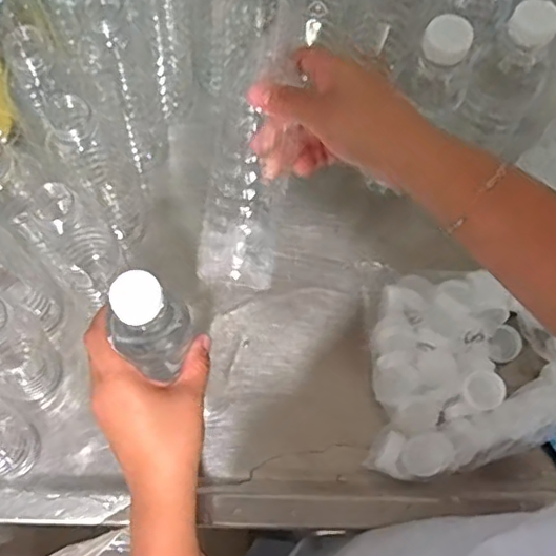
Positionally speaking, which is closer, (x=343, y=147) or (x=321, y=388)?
(x=343, y=147)

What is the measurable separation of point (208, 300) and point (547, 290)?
0.900 ft

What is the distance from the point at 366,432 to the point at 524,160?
251 mm

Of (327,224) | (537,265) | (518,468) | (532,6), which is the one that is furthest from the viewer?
(327,224)

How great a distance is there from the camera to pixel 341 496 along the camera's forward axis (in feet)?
1.58

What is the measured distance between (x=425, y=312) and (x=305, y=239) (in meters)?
0.13

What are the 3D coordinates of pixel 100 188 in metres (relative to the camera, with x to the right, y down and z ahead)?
(-0.157, -0.077, 0.539)

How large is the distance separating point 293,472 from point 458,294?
0.673 feet

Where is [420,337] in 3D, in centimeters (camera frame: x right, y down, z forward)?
(11.7, 5.1, 51.1)

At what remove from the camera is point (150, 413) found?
0.39 meters

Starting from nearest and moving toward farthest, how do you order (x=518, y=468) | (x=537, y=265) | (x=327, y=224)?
1. (x=537, y=265)
2. (x=518, y=468)
3. (x=327, y=224)

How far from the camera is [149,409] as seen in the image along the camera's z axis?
0.39 m

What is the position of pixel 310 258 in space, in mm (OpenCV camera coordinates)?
(29, -16, 564)

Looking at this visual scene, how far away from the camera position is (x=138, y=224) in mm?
558

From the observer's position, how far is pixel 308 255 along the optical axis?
0.56 metres

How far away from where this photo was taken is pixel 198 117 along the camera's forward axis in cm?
61.4

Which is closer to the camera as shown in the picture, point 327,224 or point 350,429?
point 350,429

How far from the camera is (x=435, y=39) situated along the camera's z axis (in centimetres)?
43.8

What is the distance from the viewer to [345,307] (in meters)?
0.55

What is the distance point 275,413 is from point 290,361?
48mm

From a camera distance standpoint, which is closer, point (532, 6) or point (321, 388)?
point (532, 6)

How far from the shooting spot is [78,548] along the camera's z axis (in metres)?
0.44

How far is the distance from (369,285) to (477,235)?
16.5cm
